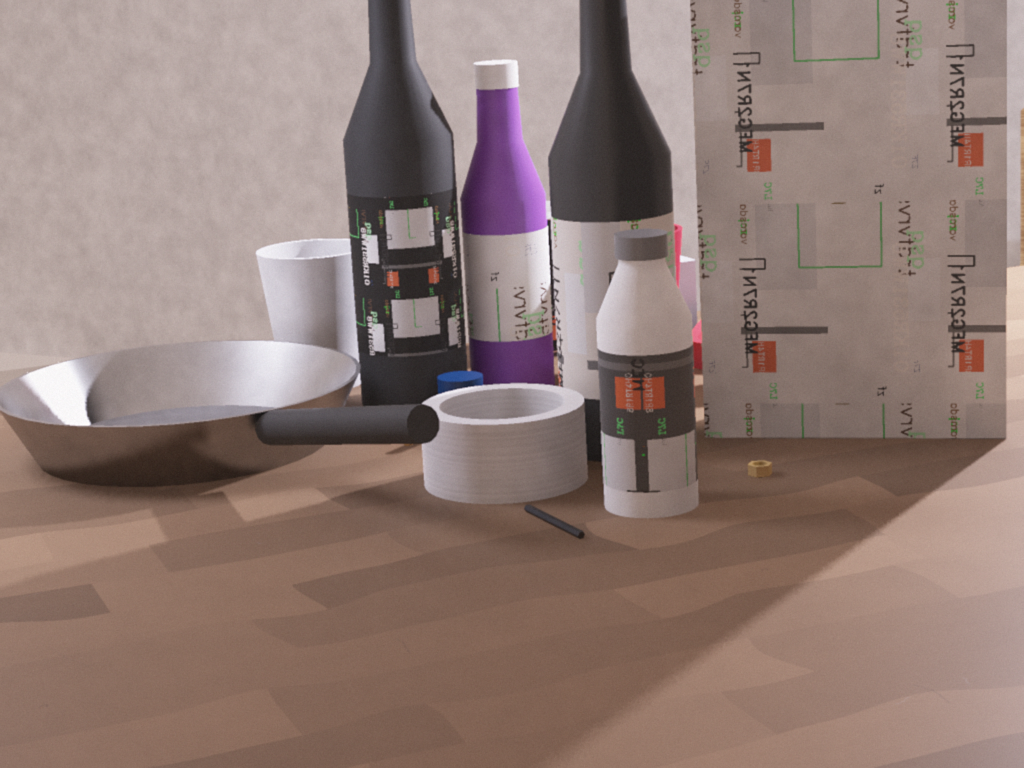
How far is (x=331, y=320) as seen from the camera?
4.954ft

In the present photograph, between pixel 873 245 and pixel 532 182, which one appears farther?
pixel 532 182

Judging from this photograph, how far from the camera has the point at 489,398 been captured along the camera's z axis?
130.7 cm

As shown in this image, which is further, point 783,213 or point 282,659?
point 783,213

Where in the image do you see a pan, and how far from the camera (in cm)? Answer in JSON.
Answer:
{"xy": [197, 396], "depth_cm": 149.3}

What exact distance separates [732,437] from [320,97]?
4123 mm

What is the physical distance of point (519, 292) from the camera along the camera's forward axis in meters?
1.468

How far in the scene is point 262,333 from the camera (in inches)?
220.91

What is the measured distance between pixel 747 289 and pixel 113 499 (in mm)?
412

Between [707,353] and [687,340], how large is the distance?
15.9 centimetres

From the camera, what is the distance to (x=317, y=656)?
1.005 meters

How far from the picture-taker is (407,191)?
1.420m

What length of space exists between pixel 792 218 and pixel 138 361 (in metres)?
0.484

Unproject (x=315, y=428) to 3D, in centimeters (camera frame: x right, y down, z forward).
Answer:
(-11.5, 2.6, 123.7)

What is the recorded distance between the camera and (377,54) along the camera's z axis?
1424 millimetres

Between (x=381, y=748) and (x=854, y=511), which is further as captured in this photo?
(x=854, y=511)

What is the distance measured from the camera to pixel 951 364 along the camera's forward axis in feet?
4.280

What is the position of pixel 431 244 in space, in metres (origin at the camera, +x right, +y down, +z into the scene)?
(-0.055, -0.095, 1.434)
